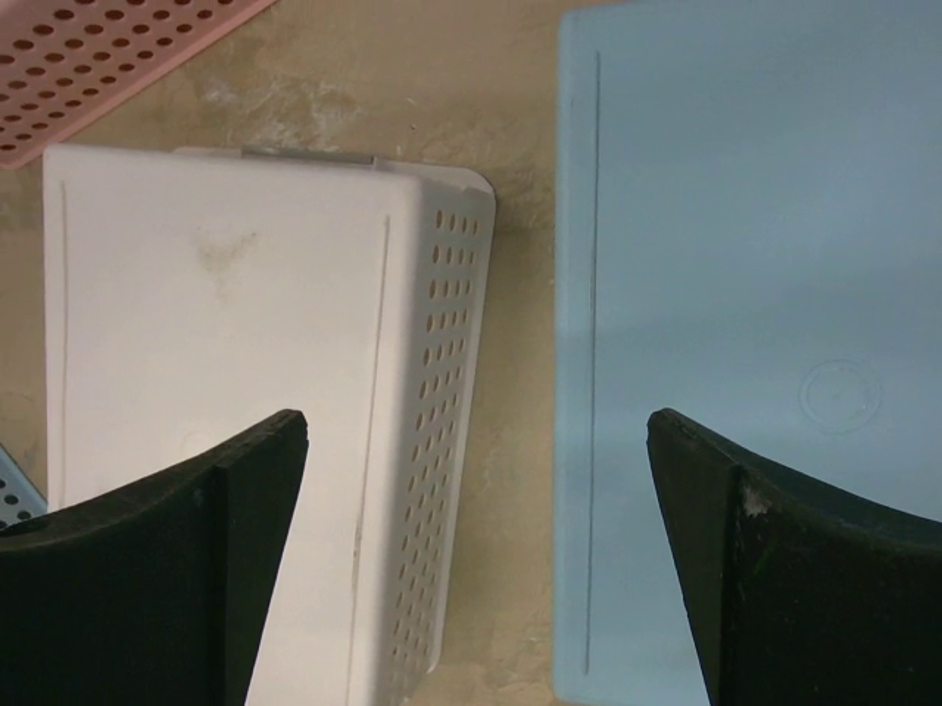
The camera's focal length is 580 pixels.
gripper lateral delta to the pink perforated basket near (77, 58) ... 215 millimeters left
the white basket near (224, 290) forward offset from fingertips along the gripper's pointing direction ... 98 millimeters
left/right shift for the white basket near (224, 290) ... 109 millimeters left
the pink perforated basket near (77, 58) forward separation from the gripper tips along the gripper's pointing direction ... 237 millimeters
